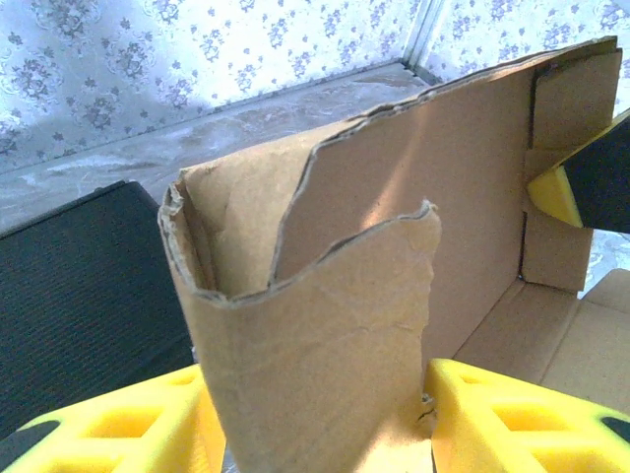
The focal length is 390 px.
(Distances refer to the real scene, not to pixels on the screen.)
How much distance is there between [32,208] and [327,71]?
1.788 feet

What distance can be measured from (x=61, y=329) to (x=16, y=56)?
317 millimetres

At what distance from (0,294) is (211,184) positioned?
0.356 meters

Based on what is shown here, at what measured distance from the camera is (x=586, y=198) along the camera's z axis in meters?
0.191

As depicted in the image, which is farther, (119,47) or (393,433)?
(119,47)

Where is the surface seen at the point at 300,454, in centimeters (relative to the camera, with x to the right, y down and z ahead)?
(-0.3, 3.6, 6.4)

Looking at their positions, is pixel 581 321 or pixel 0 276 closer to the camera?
pixel 581 321

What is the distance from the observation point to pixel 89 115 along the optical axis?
515 mm

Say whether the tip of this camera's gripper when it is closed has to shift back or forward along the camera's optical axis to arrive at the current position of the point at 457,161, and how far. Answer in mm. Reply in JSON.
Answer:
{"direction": "forward", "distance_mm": 69}

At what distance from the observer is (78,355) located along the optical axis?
308 mm

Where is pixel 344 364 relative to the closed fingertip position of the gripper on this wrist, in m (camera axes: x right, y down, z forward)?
(0.003, -0.013, -0.027)

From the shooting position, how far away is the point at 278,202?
0.069 meters

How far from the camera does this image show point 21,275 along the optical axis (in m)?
0.337

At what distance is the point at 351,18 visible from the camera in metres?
0.695

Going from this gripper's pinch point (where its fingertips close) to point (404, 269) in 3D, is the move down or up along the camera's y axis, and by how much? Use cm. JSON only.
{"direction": "up", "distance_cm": 2.9}

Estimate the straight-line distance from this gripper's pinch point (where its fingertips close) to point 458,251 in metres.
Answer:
0.116

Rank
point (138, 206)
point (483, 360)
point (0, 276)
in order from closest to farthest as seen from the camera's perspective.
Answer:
point (483, 360)
point (0, 276)
point (138, 206)

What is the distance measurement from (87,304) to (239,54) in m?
0.441

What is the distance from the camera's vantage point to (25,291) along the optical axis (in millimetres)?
329

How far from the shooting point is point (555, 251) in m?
0.231

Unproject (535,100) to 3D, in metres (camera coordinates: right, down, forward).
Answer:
(0.112, -0.071, 0.198)

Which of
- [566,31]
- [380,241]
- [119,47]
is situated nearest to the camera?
[380,241]

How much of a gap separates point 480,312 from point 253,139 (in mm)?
468

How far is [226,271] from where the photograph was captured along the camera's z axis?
0.239ft

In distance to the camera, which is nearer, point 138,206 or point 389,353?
point 389,353

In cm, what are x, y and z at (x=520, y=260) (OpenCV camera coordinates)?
(13.0, 1.5, 25.0)

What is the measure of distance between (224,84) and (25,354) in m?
0.472
